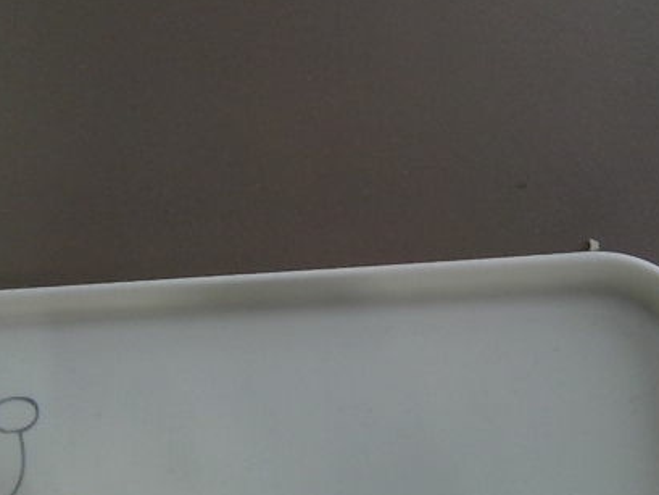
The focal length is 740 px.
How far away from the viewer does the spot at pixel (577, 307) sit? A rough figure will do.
22 centimetres.

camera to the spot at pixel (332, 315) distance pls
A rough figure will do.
24 centimetres.

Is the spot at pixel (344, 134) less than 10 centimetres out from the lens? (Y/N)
N.

